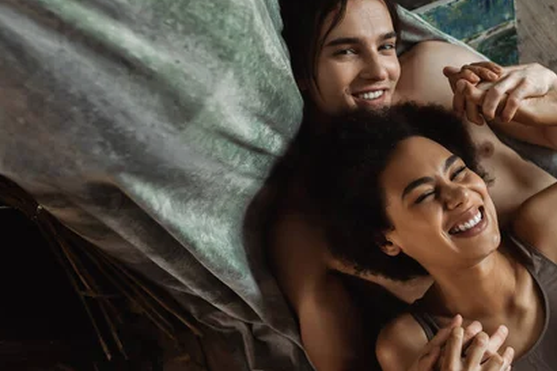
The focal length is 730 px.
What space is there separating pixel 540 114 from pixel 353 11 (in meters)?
0.47

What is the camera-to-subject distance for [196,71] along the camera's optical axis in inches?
49.6

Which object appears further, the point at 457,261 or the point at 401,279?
the point at 401,279

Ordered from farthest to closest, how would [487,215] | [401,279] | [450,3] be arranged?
[450,3] > [401,279] > [487,215]

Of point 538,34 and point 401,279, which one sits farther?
point 538,34

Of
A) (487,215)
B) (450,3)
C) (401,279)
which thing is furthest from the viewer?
(450,3)

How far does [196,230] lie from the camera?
1.46 meters

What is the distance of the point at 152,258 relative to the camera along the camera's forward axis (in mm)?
1524

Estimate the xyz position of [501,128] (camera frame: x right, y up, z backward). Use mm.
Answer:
(552, 141, -1761)

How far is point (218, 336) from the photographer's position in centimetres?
231

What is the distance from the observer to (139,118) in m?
1.22

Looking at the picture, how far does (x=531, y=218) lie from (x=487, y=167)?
0.22m

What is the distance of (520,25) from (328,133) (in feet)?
3.62

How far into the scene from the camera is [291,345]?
1.97 m

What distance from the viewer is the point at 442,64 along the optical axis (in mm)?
1747

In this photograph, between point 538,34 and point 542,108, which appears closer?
point 542,108

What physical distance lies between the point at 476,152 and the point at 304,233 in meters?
0.44

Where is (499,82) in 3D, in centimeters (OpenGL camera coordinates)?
(45, 21, -144)

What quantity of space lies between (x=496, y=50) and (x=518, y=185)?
27.3 inches

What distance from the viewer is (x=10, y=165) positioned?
3.89 ft

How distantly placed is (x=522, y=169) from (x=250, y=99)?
69cm

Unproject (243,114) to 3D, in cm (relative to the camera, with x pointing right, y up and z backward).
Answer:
(-7, 14, -141)

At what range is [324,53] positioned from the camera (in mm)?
1629
